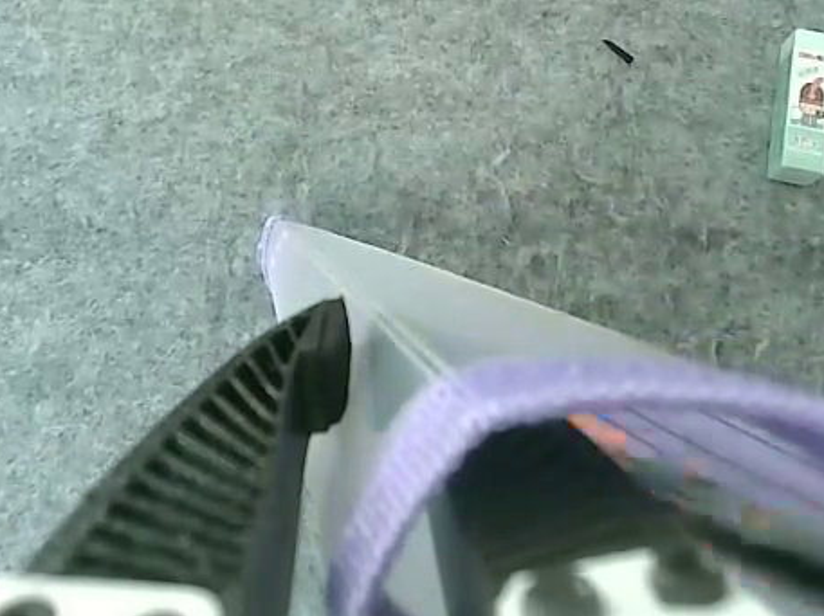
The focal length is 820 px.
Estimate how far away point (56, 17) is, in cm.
27.2
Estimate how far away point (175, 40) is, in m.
0.273
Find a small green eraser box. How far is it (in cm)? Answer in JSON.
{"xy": [803, 112], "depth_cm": 28.1}
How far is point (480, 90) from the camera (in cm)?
27.8
